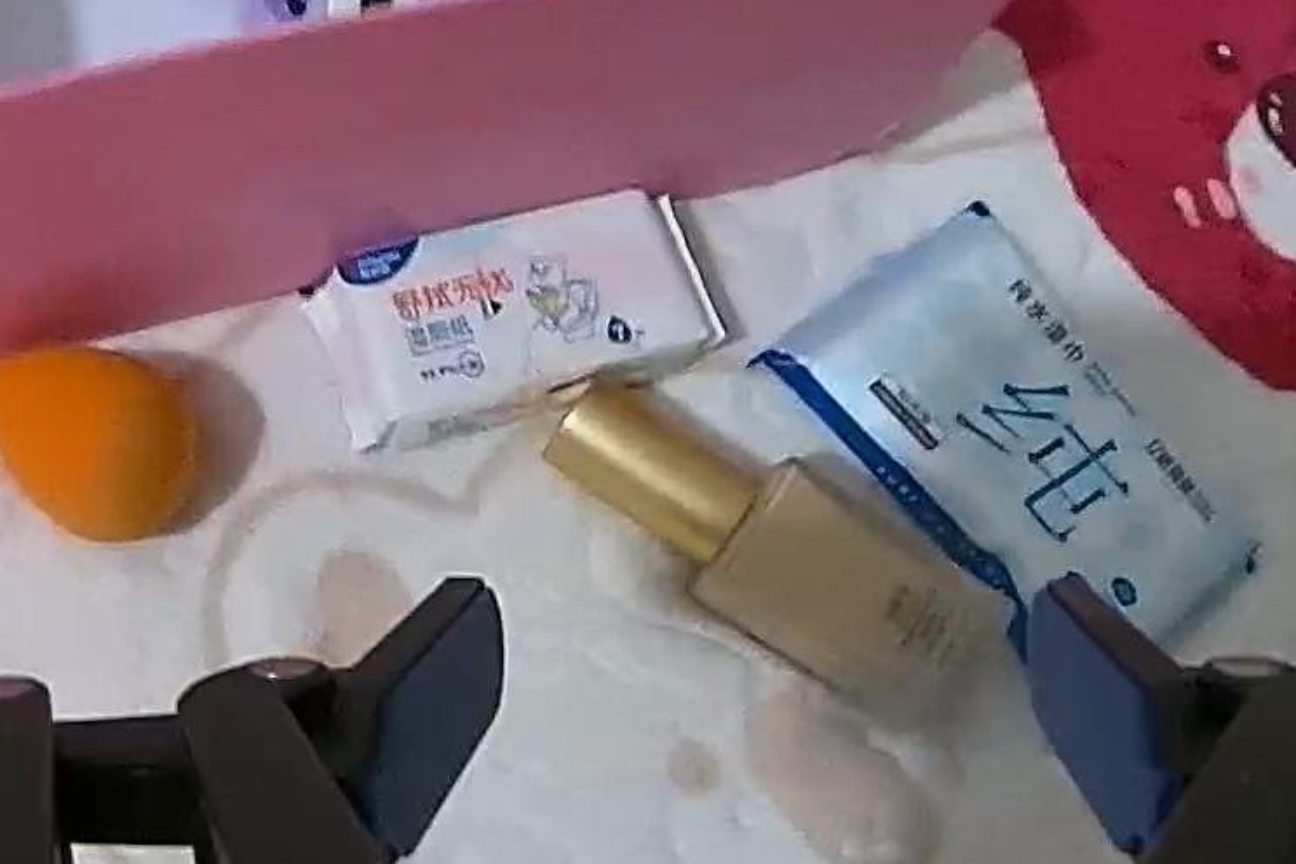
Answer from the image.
Query: Which direction, right or left, gets the small tissue pack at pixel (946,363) over to the small white packet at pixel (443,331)?
Result: Left
Query: Is the small white packet narrower than a width of 5.9 cm?
Result: Yes
